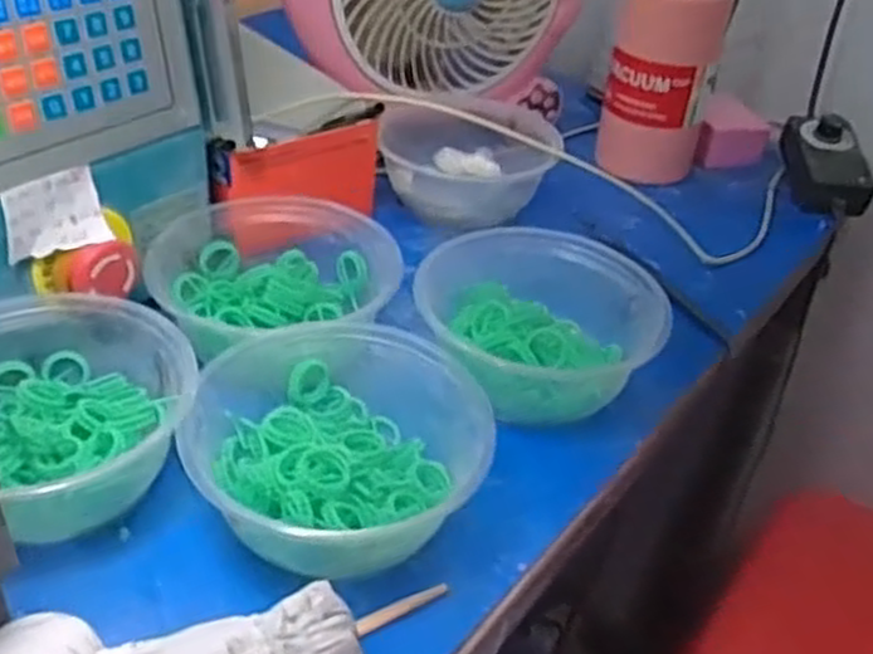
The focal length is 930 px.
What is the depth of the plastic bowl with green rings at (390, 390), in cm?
43.3
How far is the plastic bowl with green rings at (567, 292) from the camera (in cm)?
52.1
